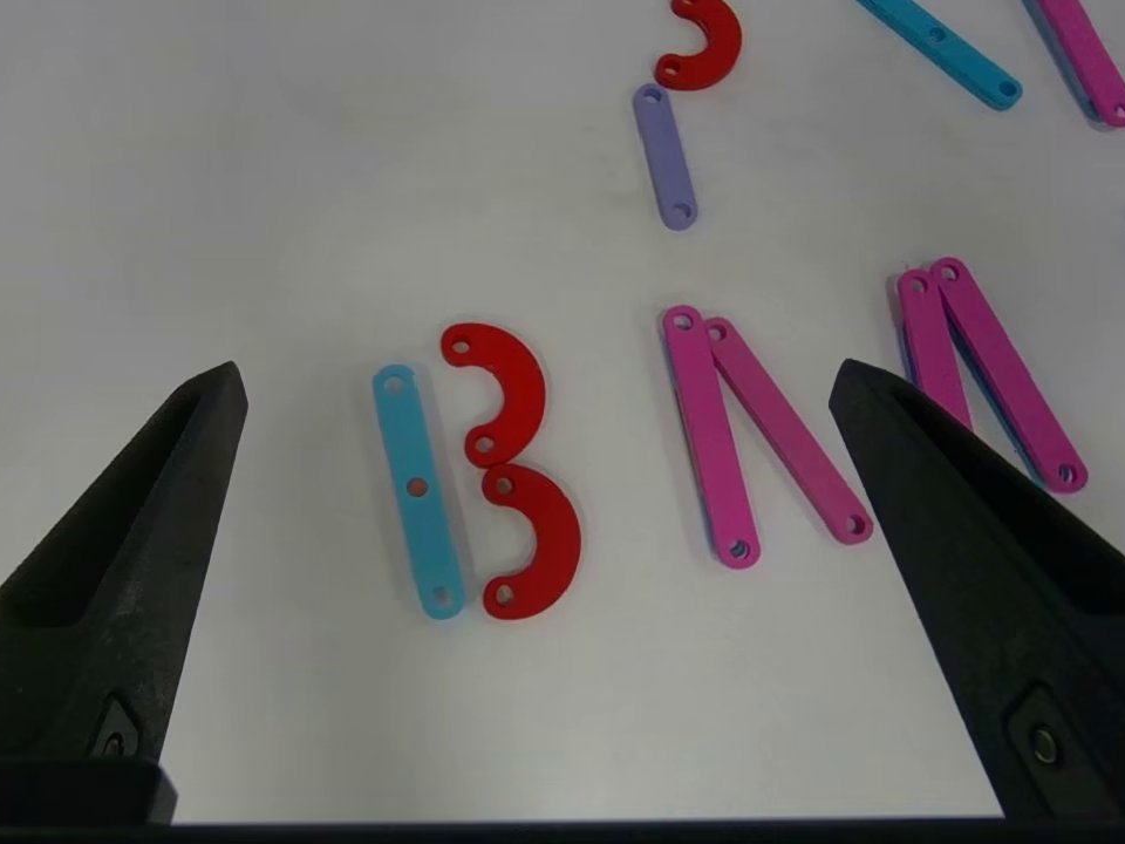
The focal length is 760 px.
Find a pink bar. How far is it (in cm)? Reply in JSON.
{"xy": [743, 373], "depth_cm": 37.4}
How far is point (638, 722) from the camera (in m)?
0.33
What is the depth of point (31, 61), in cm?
41.7
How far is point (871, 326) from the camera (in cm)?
38.9
